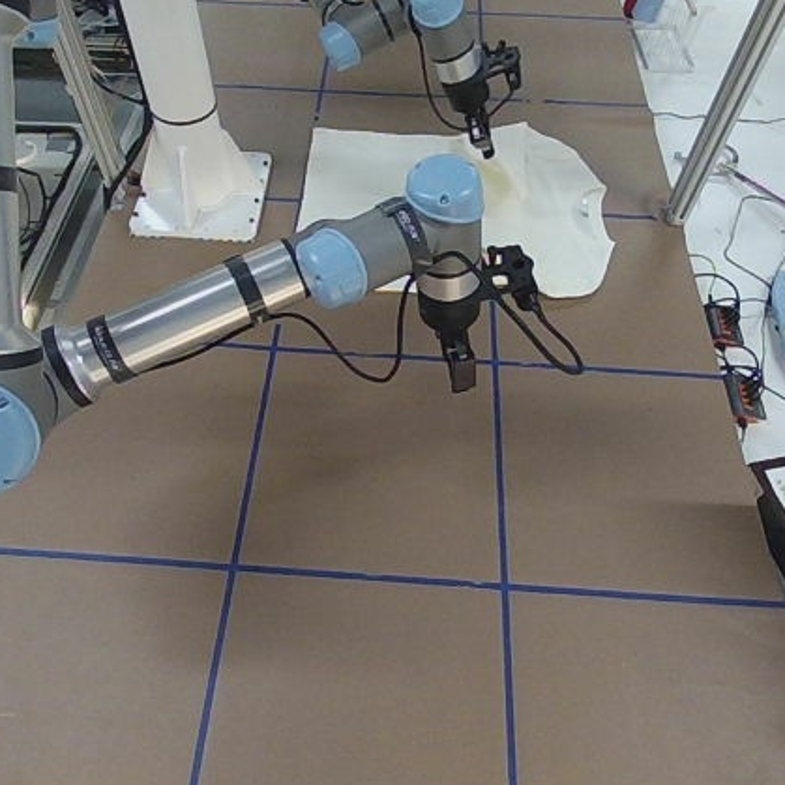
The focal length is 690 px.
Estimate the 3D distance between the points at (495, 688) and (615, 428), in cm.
47.4
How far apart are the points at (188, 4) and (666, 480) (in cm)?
108.5
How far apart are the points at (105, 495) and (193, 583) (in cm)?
21.0
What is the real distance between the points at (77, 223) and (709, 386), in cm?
226.2
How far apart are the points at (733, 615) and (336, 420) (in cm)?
65.6
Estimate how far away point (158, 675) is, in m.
0.937
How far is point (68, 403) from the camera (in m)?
0.734
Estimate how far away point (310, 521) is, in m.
1.062
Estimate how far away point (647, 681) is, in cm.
93.2
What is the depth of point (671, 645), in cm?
95.8
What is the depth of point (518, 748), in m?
0.888
